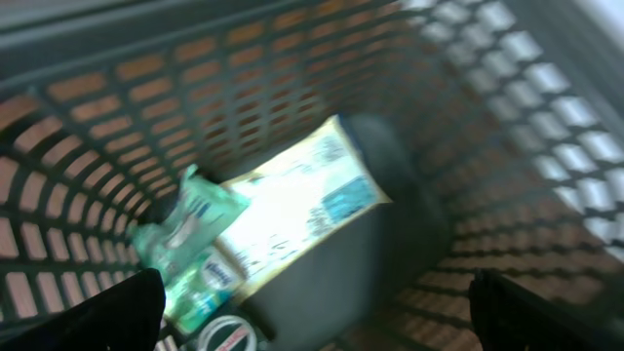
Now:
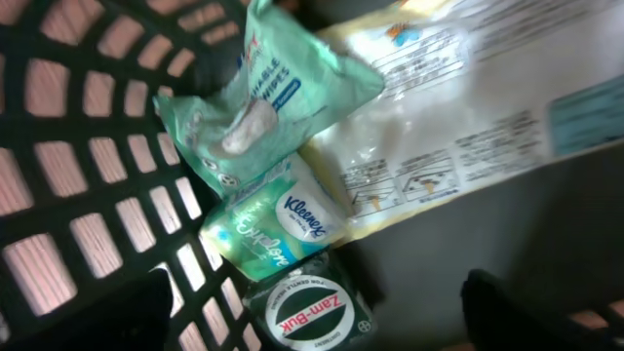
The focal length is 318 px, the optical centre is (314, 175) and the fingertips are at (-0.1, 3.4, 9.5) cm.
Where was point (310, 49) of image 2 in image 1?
[215, 190]
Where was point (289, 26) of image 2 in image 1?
[203, 182]
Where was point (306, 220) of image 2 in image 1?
[219, 275]
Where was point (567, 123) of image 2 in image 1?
[332, 207]
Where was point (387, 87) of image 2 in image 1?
[252, 203]
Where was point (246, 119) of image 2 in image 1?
[183, 226]
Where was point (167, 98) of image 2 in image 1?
[135, 226]
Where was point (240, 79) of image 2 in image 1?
[177, 210]
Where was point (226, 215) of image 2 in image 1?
[172, 284]
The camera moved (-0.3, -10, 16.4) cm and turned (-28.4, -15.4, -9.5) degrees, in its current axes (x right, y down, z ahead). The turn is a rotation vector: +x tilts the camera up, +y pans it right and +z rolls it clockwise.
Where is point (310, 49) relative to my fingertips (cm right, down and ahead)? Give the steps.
In image 1: (215, 190)
Lens distortion: small
Corrected for the turn = (215, 190) rotated by (28.4, 15.4, 9.5) degrees = (312, 14)
Disparity in y = 14 − 49 = -35 px
Pixels from centre = 14 − 175 = -161 px
Depth = (focal length × move down − pixels from centre × move ahead) / disparity = (318 × (-10) − (-161) × 16.4) / (-35) = (-3180 − (-2640.4)) / (-35) = -539.6 / (-35) = 15.4 cm
Right of the camera = (x − centre x) × depth / focal length = (310 − 314) × 15.4 / 318 = -0.2 cm
Down from the camera = (y − centre y) × depth / focal length = (49 − 175) × 15.4 / 318 = -6.1 cm
From the fingertips = (right, down, depth) − fingertips = (-0.2, -6.1, 15.4) − (-0.1, 3.4, 9.5) = (-0.1, -9.5, 5.9) cm
If I closed now, would that point be between the fingertips? no
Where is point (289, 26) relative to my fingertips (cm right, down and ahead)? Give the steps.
In image 1: (203, 182)
Lens distortion: small, but the point shifts too little to triangulate reliably
Depth by eye ≈ 14.5 cm
Right of the camera = (x − centre x) × depth / focal length = (289 − 314) × 14.5 / 318 = -1.1 cm
Down from the camera = (y − centre y) × depth / focal length = (26 − 175) × 14.5 / 318 = -6.8 cm
From the fingertips = (right, down, depth) − fingertips = (-1.1, -6.8, 14.5) − (-0.1, 3.4, 9.5) = (-1.0, -10.2, 5.0) cm
If I closed now, would that point be between the fingertips? no
